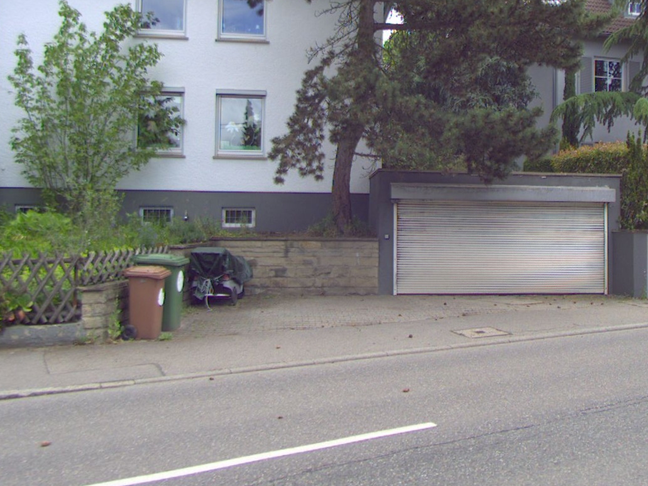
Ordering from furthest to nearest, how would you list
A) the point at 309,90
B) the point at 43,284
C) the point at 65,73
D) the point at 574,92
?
the point at 574,92
the point at 65,73
the point at 309,90
the point at 43,284

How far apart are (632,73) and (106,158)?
1561 centimetres

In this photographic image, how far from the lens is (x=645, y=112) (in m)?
15.8

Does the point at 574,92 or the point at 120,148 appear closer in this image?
the point at 120,148

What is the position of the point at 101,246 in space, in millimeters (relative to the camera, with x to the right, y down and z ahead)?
(-3418, 37, 9981)

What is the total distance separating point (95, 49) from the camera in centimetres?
1449

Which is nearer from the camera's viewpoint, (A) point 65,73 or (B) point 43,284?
(B) point 43,284

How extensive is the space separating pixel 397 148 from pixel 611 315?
177 inches

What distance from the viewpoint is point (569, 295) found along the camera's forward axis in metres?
12.2

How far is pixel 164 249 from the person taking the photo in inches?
363

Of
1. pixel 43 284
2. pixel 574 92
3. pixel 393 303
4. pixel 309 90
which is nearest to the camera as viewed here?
pixel 43 284

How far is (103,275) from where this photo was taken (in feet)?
29.0

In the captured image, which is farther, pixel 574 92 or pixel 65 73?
pixel 574 92

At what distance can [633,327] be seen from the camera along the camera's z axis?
363 inches

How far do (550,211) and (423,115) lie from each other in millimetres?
4155

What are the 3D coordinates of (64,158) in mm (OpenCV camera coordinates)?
(-5891, -1875, 14660)

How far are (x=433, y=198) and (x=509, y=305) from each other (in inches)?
127

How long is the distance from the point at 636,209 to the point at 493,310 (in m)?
5.17

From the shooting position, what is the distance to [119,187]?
14.8 metres

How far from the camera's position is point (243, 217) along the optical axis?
1484 cm

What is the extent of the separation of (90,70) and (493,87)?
12.3 metres

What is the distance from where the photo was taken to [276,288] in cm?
1312

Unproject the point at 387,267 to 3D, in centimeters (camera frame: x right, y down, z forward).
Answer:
(138, 50, 1324)
